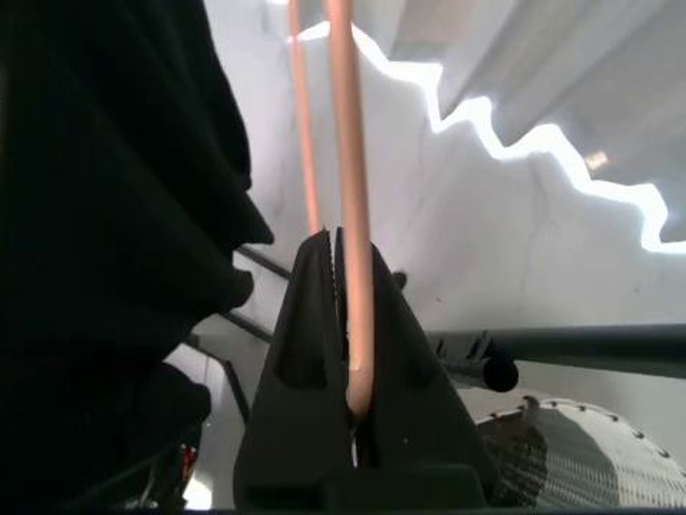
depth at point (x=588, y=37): 81.3 centimetres
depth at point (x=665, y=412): 109.5 centimetres
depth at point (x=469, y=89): 103.6 centimetres
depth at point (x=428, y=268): 108.3 centimetres
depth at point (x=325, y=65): 110.3 centimetres
